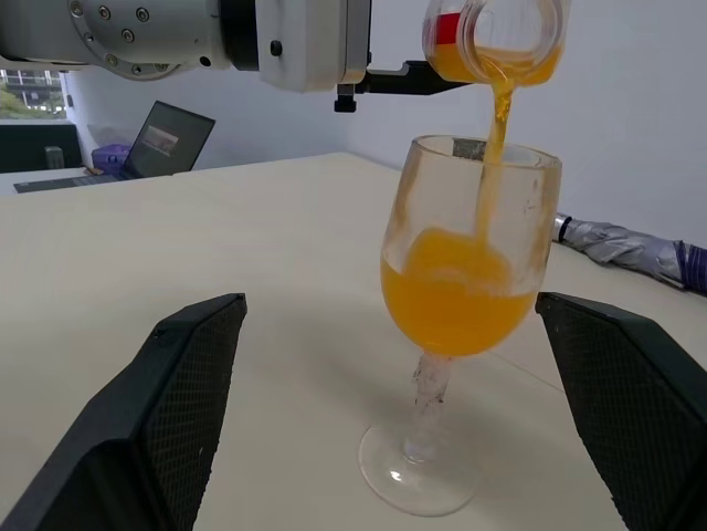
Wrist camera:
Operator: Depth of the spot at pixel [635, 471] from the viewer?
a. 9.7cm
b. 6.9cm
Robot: b
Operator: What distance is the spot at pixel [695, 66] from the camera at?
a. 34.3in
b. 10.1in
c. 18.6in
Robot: c
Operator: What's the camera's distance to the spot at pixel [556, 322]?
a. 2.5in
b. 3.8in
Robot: b
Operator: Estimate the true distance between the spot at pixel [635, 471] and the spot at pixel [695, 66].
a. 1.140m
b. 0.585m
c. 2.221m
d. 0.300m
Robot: b
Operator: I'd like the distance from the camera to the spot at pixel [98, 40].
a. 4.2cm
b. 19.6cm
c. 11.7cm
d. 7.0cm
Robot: b
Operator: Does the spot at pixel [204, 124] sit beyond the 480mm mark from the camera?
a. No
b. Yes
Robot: b
